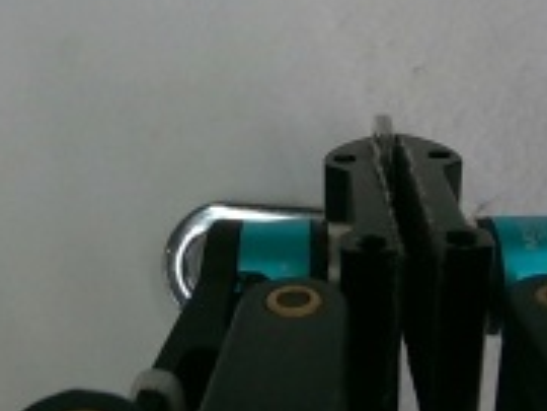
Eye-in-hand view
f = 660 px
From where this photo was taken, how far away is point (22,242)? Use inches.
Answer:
5.3 inches.
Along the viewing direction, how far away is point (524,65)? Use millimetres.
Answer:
124 millimetres.
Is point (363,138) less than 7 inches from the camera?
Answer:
Yep.
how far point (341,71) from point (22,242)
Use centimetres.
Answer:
7.1 centimetres.
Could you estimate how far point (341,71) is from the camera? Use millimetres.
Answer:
128 millimetres.
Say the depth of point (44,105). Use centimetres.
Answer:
13.6 centimetres.
